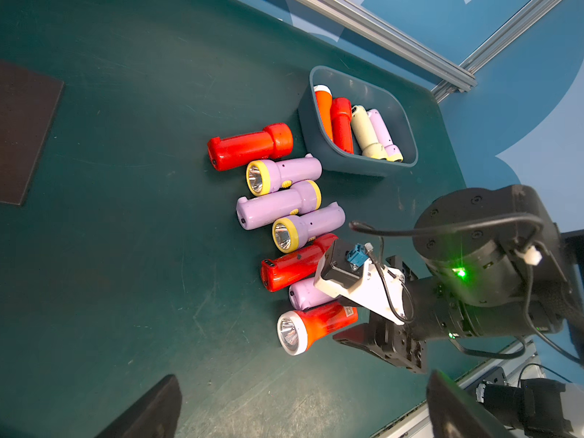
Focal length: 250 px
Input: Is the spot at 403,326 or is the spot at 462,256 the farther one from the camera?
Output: the spot at 403,326
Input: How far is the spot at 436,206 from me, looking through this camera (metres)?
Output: 0.178 m
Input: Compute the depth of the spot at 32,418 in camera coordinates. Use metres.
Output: 0.201 m
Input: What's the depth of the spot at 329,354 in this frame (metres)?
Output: 0.334 m
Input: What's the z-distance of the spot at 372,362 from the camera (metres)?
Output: 0.361 m
